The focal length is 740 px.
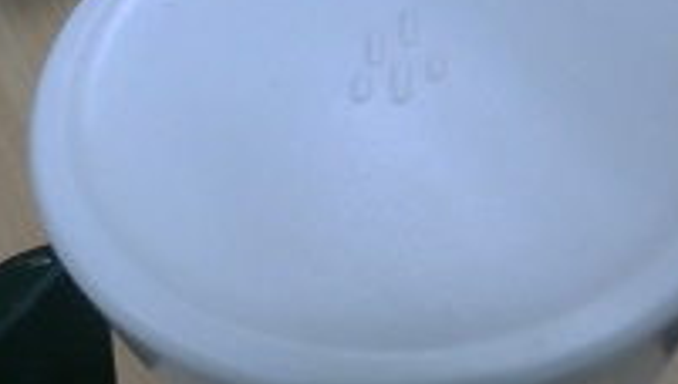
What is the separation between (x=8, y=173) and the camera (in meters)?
0.236

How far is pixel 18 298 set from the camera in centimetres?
7.4

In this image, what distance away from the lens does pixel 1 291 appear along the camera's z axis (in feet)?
0.249

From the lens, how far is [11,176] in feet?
0.770

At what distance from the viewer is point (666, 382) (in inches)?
6.68

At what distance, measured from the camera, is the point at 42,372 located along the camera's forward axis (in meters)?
0.076

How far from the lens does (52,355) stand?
0.078 metres

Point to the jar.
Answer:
(403, 261)

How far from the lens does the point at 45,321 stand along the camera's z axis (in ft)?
0.250
